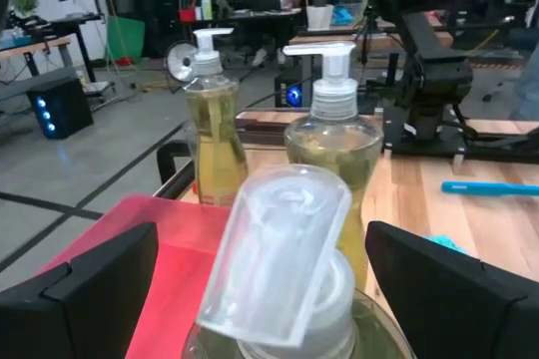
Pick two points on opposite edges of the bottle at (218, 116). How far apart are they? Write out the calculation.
Real span ≈ 4.8 cm
Edge pixels: (193, 120), (235, 115)
Span in pixels = √((235 − 193)² + (120 − 115)²) = 42 px
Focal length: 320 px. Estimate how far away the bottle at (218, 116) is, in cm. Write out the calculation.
Depth = focal length × real span ÷ span in pixels = 320 × 4.8 ÷ 42 = 36.6 cm
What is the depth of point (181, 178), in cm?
54.1
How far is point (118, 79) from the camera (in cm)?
465.4
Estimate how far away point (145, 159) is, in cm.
257.7
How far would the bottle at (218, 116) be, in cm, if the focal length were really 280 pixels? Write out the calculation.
Depth = focal length × real span ÷ span in pixels = 280 × 4.8 ÷ 42 = 32.0 cm
